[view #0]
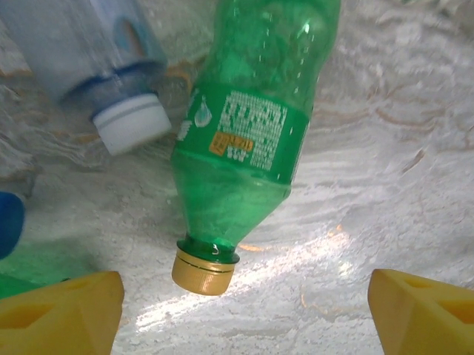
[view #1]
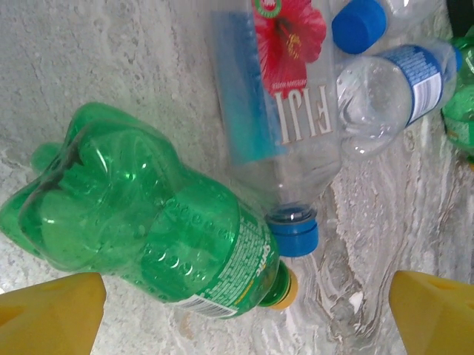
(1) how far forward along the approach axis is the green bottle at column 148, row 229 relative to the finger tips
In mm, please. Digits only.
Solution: 14
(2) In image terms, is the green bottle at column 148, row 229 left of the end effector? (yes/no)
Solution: yes
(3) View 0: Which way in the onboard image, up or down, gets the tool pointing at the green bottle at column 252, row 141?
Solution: up
